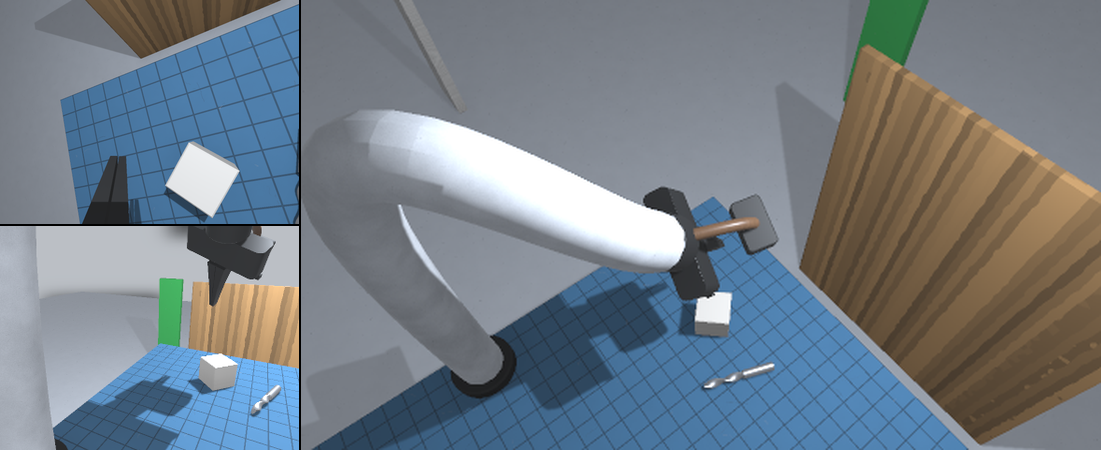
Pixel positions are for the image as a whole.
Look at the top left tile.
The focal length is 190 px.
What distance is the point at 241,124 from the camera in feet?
0.762

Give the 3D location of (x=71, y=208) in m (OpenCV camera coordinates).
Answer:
(-0.435, 0.535, 1.046)

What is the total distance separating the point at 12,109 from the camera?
1280mm

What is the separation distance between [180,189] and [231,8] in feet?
2.780

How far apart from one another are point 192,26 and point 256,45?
689 millimetres

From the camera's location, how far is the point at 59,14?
1239mm

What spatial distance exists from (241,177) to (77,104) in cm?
24.9

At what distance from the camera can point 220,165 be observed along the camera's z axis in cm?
18.7

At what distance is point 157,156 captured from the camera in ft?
0.846

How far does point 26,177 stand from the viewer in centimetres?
117.1

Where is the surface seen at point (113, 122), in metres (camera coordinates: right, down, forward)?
(-0.054, 0.016, 0.283)

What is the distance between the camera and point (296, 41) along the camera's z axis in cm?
22.6

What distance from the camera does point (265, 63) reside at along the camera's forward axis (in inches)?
9.14

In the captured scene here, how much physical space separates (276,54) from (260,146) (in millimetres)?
105
